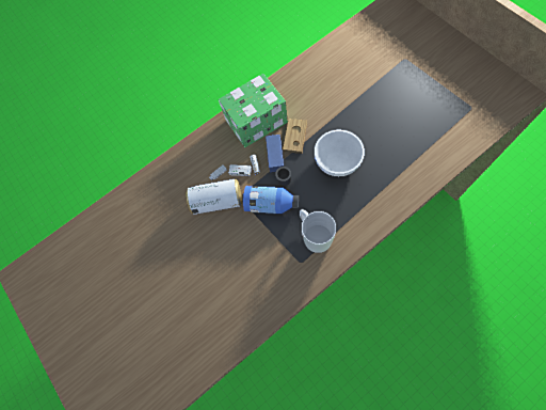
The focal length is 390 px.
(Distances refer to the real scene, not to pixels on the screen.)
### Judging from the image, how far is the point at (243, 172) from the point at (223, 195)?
About 102 mm

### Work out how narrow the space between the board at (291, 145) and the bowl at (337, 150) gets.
About 42 mm

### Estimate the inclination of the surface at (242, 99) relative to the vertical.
About 90°

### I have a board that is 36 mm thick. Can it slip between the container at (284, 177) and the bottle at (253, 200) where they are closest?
Nope

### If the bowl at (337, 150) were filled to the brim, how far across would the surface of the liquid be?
About 110 mm

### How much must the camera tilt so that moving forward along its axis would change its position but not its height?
About 69°

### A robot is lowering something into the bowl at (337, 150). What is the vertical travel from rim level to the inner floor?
About 49 mm

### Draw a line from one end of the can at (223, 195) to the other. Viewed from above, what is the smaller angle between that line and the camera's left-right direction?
About 9°

